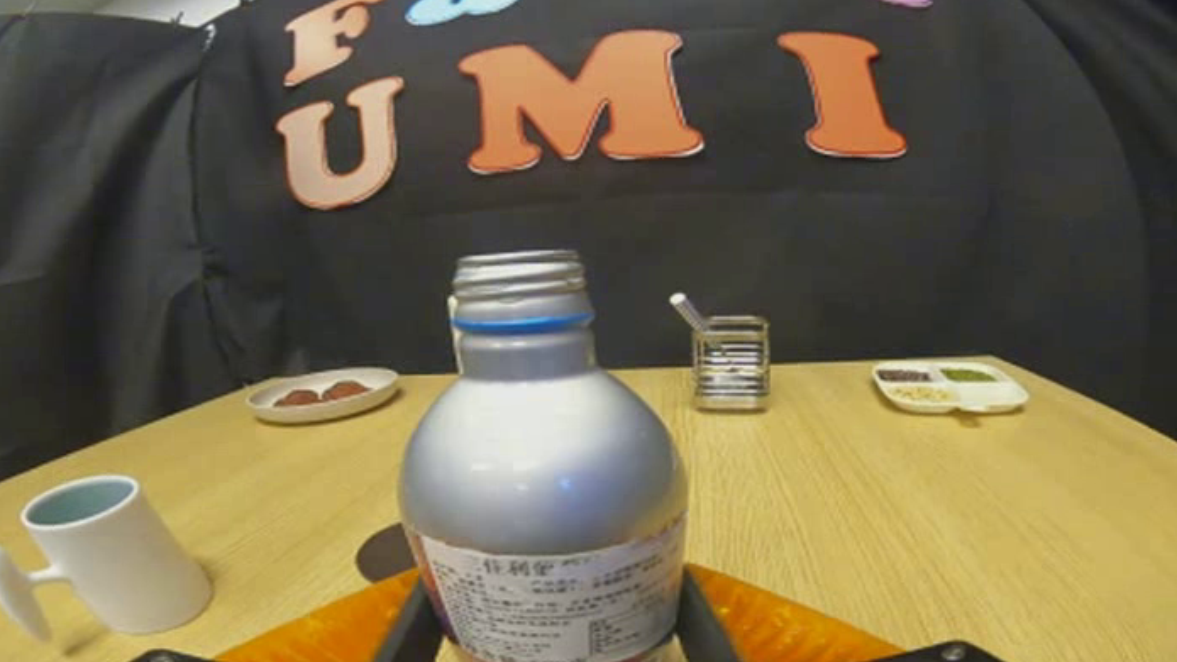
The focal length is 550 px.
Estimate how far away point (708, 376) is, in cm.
55.0
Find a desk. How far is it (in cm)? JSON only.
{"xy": [967, 530], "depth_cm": 24.8}
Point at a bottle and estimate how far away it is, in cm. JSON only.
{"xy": [541, 496], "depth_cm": 10.1}
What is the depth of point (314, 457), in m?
0.51
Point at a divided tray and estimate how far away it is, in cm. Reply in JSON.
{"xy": [950, 388], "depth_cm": 48.6}
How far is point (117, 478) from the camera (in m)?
0.25
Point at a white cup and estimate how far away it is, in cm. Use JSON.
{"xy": [116, 551], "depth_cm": 20.7}
